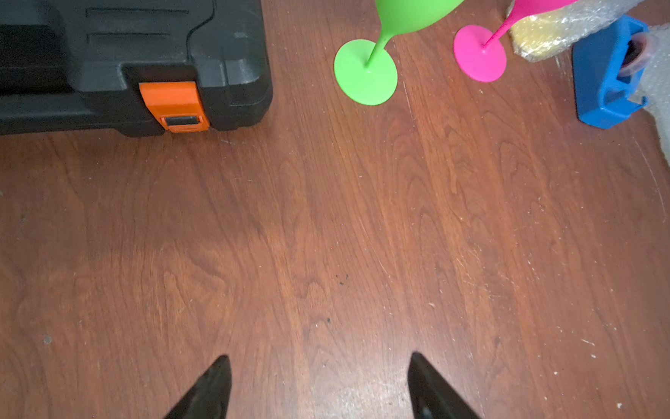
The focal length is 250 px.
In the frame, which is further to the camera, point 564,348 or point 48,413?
point 564,348

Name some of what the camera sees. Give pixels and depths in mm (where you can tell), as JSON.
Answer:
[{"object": "green glass", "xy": [365, 68]}, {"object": "blue tape dispenser", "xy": [606, 72], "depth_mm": 332}, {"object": "black tool case", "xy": [101, 52], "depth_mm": 152}]

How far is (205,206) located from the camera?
0.736ft

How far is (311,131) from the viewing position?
0.26 meters

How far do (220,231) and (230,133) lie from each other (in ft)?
0.29

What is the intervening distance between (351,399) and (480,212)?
225 millimetres

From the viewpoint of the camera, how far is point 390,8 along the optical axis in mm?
189

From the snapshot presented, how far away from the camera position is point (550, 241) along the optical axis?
310 mm

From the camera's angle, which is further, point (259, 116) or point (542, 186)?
point (542, 186)

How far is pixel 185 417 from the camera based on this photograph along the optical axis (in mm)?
62

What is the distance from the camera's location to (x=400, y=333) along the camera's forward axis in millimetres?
248

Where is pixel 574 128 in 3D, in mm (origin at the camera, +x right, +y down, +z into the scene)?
(313, -99, 352)

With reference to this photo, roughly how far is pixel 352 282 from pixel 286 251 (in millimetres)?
69

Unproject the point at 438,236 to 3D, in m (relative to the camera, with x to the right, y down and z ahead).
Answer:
(0.109, 0.027, 0.276)

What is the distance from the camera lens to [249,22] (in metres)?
0.18

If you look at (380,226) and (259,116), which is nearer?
(259,116)

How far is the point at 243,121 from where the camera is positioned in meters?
0.22

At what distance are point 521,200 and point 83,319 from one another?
442 mm
